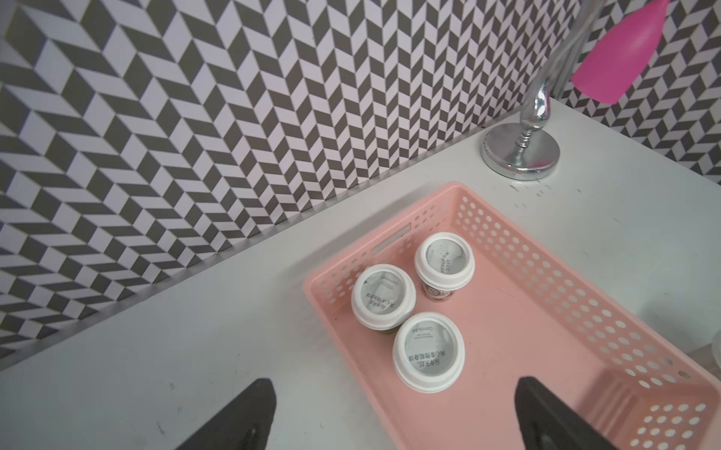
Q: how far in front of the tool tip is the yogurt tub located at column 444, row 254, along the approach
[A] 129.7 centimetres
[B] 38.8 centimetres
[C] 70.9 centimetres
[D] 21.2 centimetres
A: [D] 21.2 centimetres
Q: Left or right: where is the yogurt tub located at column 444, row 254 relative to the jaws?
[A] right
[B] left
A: [A] right
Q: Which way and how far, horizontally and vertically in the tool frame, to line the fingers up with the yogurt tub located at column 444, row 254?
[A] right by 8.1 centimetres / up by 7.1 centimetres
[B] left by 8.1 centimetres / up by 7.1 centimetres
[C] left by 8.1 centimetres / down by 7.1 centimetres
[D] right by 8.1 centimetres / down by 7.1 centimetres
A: [D] right by 8.1 centimetres / down by 7.1 centimetres
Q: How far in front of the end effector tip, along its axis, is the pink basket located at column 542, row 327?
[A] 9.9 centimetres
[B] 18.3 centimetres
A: [B] 18.3 centimetres
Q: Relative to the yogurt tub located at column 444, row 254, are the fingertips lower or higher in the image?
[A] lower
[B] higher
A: [A] lower
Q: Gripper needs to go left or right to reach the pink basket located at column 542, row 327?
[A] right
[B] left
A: [A] right
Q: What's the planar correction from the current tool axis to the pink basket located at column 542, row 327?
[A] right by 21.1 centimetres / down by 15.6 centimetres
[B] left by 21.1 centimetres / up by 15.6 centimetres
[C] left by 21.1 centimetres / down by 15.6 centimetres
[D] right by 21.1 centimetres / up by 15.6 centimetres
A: [A] right by 21.1 centimetres / down by 15.6 centimetres
